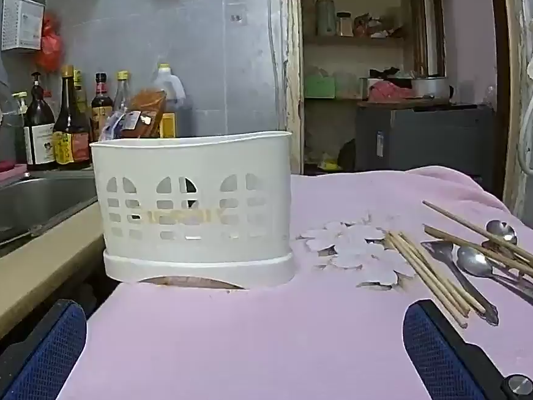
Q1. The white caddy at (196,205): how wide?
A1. 12.0 cm

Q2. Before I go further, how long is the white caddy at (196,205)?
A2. 17.4 cm

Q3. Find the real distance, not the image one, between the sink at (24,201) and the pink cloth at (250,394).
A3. 81.0 cm

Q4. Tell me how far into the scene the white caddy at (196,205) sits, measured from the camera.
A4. 30.8 cm

